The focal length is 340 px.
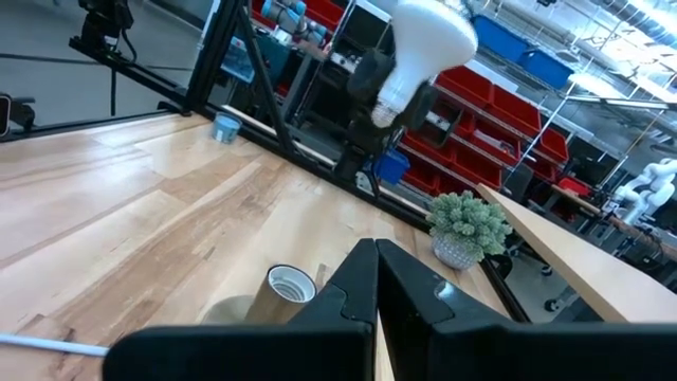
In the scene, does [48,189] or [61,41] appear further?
[61,41]

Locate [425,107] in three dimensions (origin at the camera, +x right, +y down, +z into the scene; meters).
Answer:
(0.096, -0.099, 0.402)

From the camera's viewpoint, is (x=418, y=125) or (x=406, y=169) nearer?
(x=418, y=125)

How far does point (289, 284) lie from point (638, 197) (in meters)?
3.93

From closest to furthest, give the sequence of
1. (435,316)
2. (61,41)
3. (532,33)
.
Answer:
(435,316), (61,41), (532,33)

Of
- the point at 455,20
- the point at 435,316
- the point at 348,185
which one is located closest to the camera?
the point at 435,316

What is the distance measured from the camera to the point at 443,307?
0.06 metres

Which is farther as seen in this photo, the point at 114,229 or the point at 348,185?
the point at 348,185

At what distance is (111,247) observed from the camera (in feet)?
0.99

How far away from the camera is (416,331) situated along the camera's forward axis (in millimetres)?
64

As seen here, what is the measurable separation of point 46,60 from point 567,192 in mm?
4303

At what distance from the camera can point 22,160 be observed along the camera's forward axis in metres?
0.34

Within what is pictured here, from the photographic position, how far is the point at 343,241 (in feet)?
1.76

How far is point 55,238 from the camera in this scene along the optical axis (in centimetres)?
27.9

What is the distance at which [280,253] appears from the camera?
0.42m

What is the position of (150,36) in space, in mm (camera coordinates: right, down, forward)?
(-1934, -1545, 3377)

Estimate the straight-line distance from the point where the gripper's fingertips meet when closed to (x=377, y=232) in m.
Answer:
0.54

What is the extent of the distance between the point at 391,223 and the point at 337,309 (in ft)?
2.18

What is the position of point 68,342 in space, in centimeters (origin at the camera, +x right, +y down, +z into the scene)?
(-17.7, 9.7, 21.7)

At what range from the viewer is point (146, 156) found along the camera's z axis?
18.50 inches

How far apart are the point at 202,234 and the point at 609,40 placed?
5.10 m

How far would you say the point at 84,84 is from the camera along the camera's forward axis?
2.21 metres

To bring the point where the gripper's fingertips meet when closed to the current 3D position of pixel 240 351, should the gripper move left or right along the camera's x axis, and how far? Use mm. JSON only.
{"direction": "left", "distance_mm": 21}

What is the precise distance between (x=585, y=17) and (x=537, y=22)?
1.651 feet

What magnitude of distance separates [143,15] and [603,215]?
515.1 centimetres

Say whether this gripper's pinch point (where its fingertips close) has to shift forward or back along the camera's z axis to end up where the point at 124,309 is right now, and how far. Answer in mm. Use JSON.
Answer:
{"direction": "forward", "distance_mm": 146}

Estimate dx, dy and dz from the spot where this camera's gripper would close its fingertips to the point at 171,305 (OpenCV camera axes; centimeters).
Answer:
(-15.3, 7.6, 17.0)
